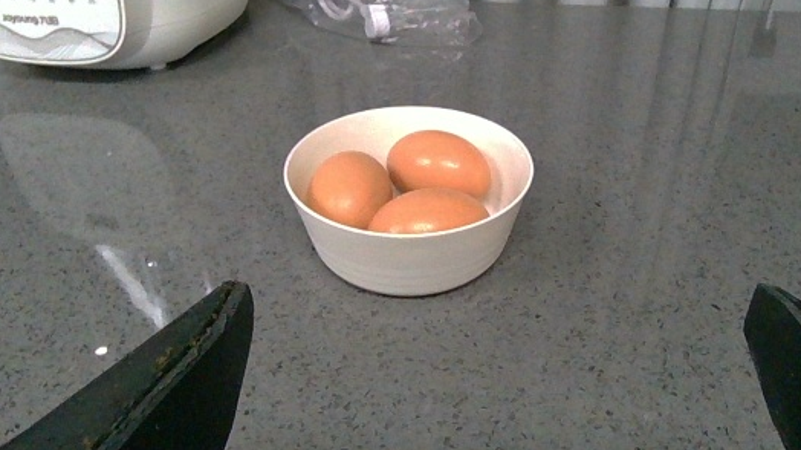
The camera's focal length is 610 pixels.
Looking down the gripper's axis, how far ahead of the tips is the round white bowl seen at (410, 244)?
The round white bowl seen at (410, 244) is 12.3 cm ahead.
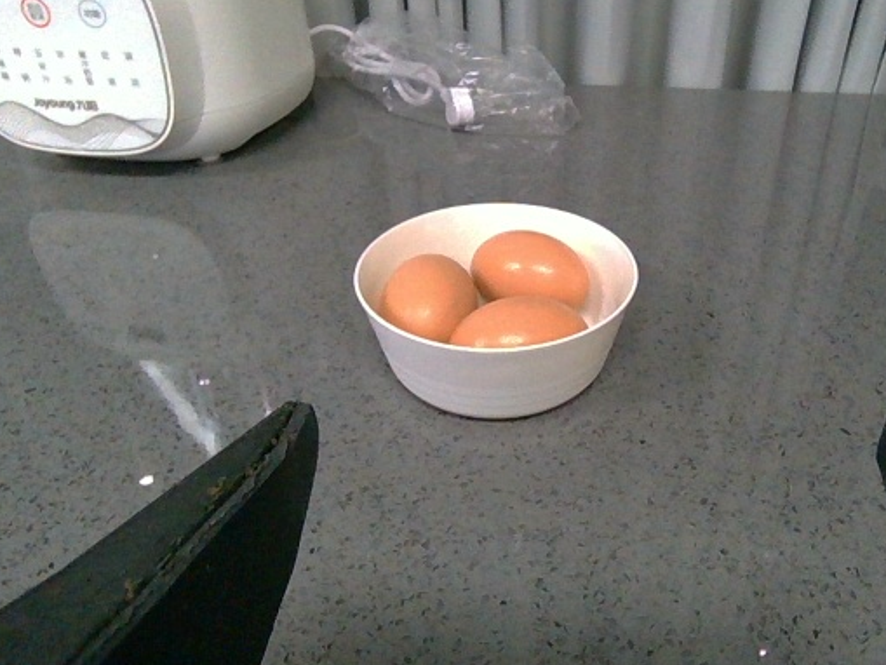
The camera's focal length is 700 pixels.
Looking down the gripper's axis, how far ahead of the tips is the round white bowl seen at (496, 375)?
The round white bowl seen at (496, 375) is 12.7 cm ahead.
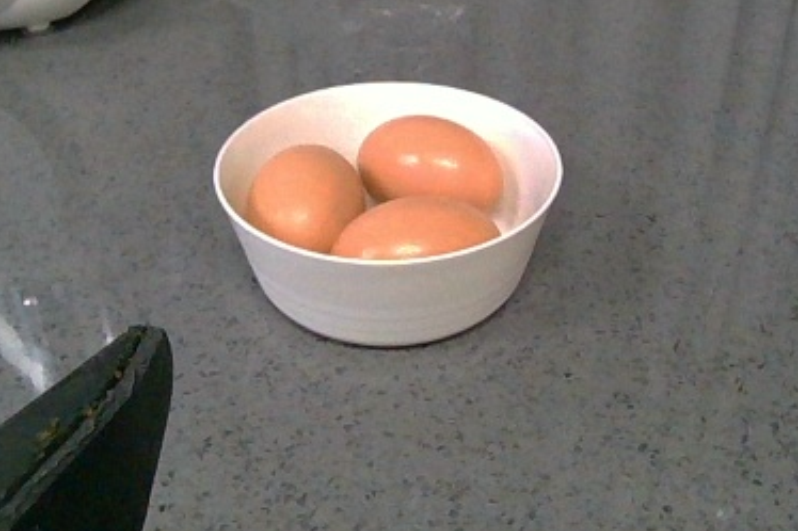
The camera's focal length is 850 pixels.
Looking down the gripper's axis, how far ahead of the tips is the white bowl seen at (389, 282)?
The white bowl seen at (389, 282) is 12.5 cm ahead.
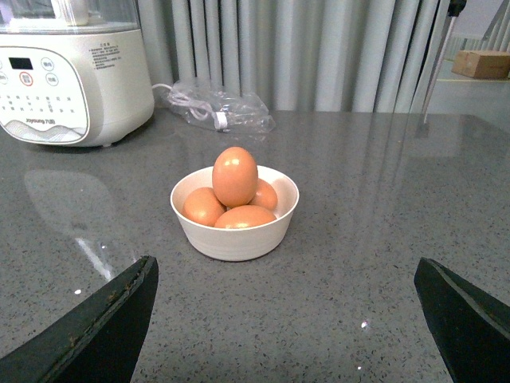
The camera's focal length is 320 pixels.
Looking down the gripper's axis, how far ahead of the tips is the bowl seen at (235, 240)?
The bowl seen at (235, 240) is 12.8 cm ahead.
